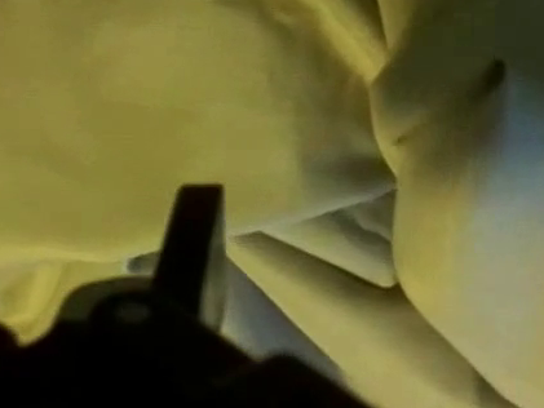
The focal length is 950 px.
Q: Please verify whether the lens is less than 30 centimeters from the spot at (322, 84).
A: Yep
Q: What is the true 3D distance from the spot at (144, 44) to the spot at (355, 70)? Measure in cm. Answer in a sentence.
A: Taking depth into account, the spot at (144, 44) and the spot at (355, 70) are 5.5 centimeters apart.
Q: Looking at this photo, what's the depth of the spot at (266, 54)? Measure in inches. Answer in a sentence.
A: Along the camera's viewing axis, the spot at (266, 54) is 9.0 inches out.
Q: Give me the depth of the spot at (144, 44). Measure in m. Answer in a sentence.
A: In this image, the depth of the spot at (144, 44) is roughly 0.239 meters.
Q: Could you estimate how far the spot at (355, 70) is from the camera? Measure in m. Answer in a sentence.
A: The spot at (355, 70) sits 0.225 meters from the camera.
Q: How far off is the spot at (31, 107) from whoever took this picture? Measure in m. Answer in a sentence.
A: The camera sees the spot at (31, 107) at a depth of 0.253 meters.
